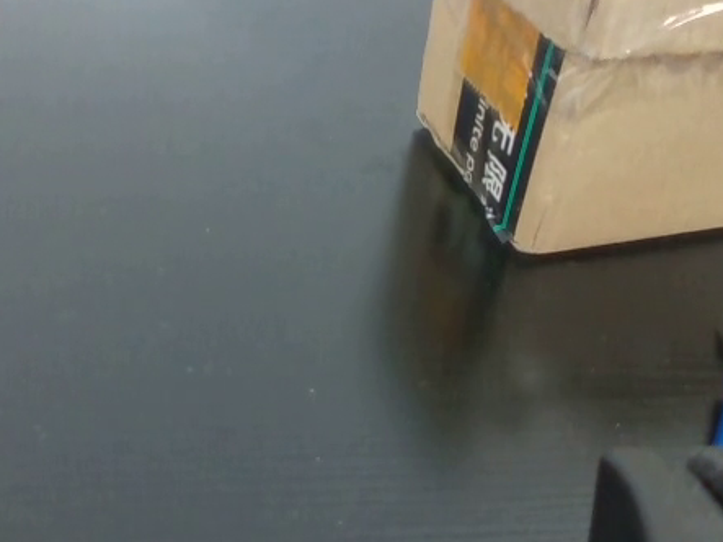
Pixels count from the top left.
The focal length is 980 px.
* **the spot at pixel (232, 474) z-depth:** 11.6 inches
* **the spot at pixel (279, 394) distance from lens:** 12.7 inches
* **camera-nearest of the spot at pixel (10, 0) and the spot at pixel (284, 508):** the spot at pixel (284, 508)
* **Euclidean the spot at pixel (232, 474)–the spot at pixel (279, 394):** 1.5 inches
